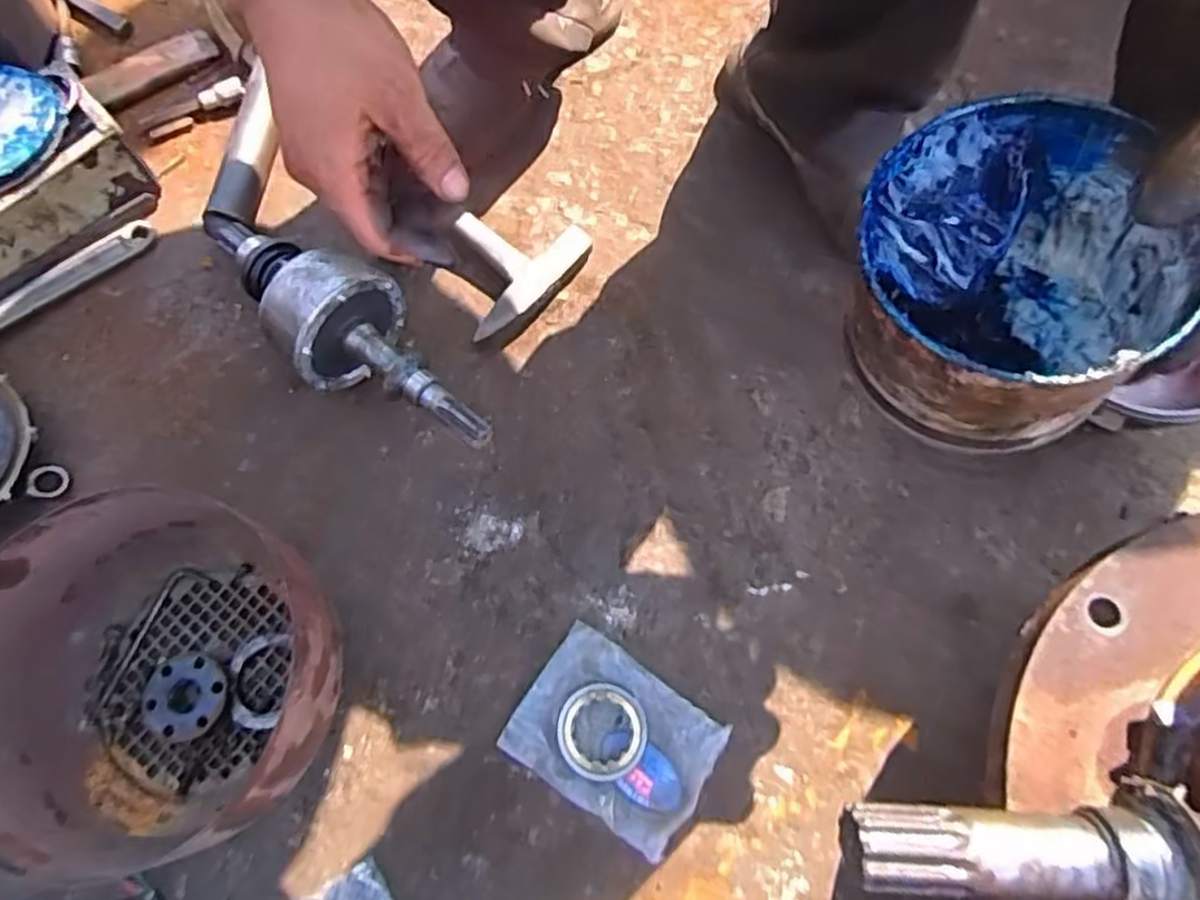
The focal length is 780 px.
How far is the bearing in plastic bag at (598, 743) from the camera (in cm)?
52.3
